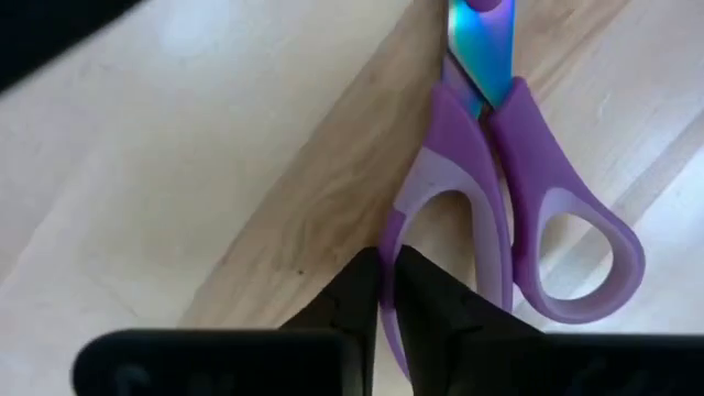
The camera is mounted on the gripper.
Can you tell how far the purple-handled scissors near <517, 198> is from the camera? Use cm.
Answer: approximately 9.1 cm
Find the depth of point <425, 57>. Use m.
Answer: approximately 0.079 m
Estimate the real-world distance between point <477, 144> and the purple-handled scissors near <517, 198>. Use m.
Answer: approximately 0.019 m
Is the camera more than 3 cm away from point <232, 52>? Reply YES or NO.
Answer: YES
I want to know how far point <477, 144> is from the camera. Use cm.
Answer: approximately 8.5 cm
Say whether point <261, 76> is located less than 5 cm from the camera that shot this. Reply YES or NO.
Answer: NO
